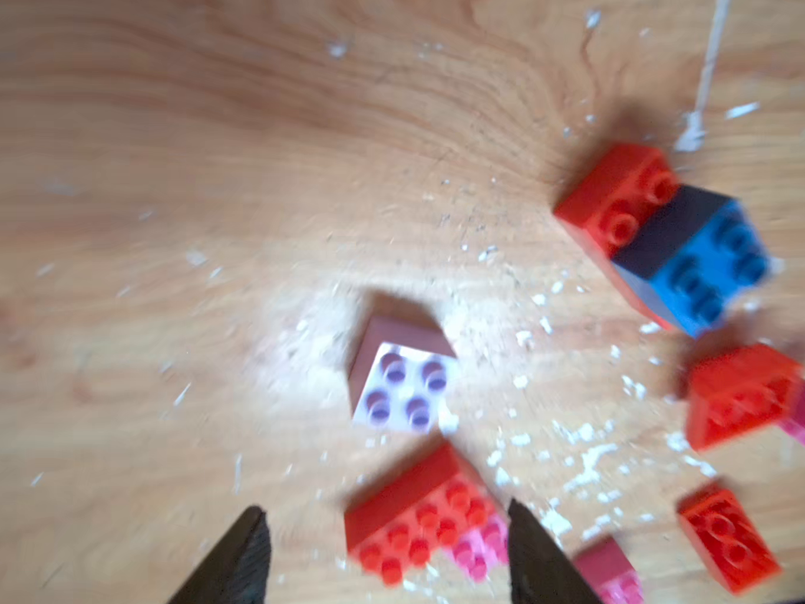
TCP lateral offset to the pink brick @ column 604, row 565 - 0.134 metres to the right
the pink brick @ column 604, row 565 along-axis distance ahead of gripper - 0.082 metres
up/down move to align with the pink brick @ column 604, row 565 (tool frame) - 0.152 metres down
